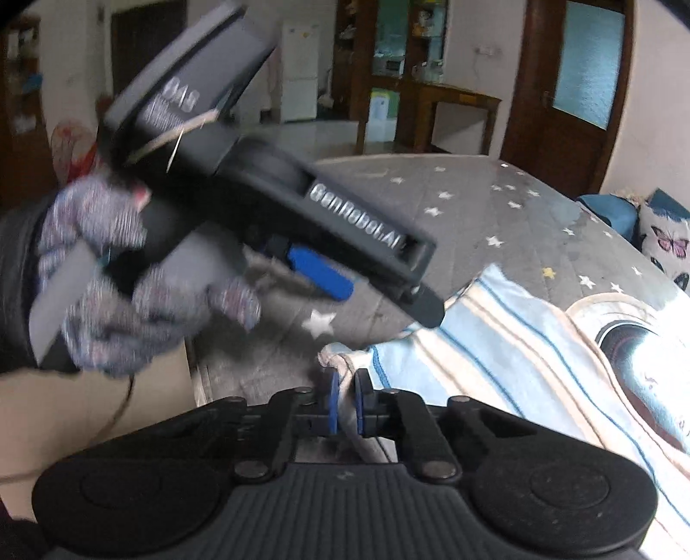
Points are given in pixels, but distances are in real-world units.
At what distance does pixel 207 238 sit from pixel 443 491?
12.3cm

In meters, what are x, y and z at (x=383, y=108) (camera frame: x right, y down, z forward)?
(0.534, -2.673, 3.908)

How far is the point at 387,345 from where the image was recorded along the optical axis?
199 mm

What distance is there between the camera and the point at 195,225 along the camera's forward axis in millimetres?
121

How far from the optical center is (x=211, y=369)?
201 mm

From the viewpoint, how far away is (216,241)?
127 millimetres

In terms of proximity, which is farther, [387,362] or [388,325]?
[388,325]

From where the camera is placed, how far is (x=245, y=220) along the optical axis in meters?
0.123

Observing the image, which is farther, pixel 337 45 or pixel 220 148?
pixel 337 45

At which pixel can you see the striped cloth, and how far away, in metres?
(509, 345), 0.208 metres

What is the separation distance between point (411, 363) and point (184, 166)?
0.162m

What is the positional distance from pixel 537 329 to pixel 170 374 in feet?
0.894

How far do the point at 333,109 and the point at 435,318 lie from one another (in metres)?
4.690

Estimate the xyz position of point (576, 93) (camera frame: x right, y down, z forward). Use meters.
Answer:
(1.777, -1.592, 1.597)

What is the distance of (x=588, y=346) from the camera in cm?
21.1

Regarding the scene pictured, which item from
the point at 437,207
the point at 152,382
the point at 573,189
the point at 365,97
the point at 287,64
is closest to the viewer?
the point at 152,382

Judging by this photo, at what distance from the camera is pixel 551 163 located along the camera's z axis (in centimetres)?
183.9

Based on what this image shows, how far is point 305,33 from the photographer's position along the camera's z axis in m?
2.917
